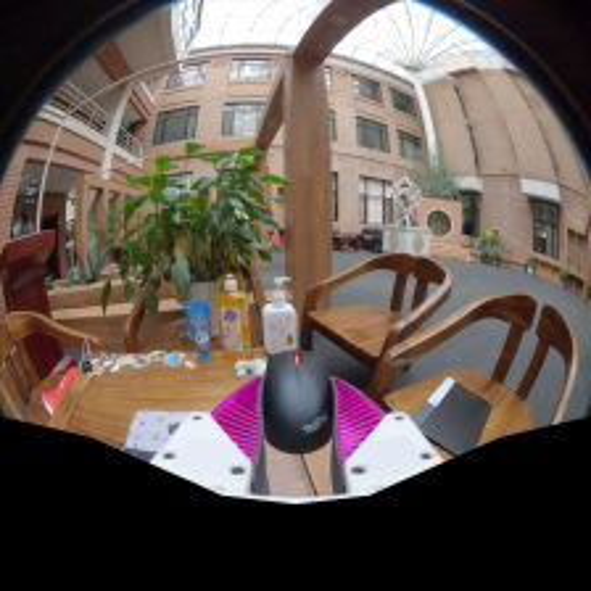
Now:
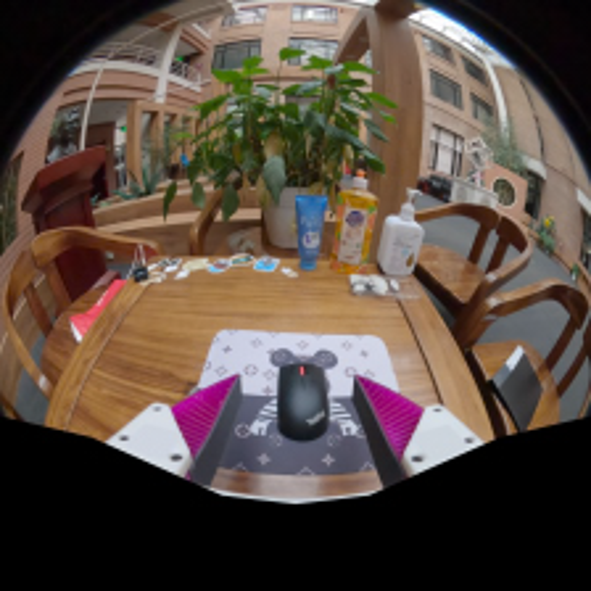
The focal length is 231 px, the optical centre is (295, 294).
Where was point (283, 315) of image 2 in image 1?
[180, 399]
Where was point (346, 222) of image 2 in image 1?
[225, 320]
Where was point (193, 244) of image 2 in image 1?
[127, 338]
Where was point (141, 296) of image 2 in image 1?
[88, 385]
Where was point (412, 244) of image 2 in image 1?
[287, 325]
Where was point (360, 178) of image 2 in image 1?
[230, 281]
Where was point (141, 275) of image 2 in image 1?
[87, 368]
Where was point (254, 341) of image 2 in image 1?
[159, 418]
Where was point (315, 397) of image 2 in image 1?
hidden
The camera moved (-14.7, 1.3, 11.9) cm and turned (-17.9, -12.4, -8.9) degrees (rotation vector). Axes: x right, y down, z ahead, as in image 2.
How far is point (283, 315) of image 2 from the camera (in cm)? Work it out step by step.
Same point in image 1: (180, 399)
Lens distortion: too large to triangulate
Estimated depth ~ 38.0 cm
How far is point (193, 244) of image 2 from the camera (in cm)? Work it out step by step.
Same point in image 1: (127, 338)
Lens distortion: too large to triangulate
Estimated depth ~ 77.6 cm
